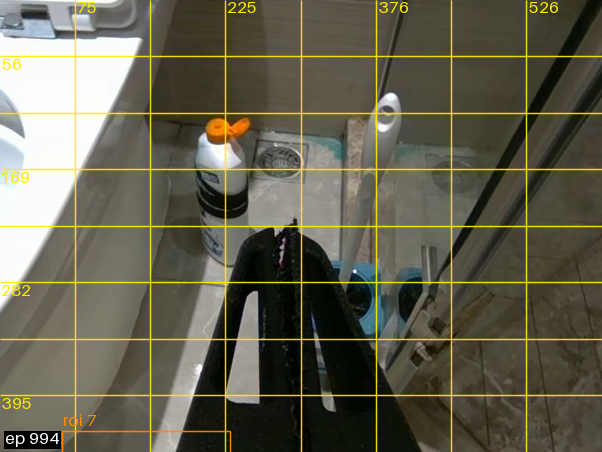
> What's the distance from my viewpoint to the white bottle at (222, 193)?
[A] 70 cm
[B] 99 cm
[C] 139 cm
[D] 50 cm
[A]
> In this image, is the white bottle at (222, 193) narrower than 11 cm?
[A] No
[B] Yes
[B]
